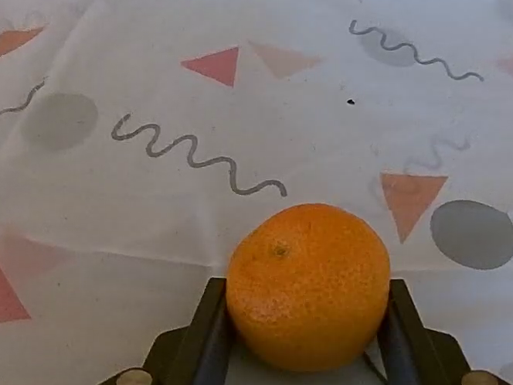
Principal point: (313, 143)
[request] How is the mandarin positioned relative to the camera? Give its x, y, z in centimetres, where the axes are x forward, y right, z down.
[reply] (9.7, 0.1, 2.5)
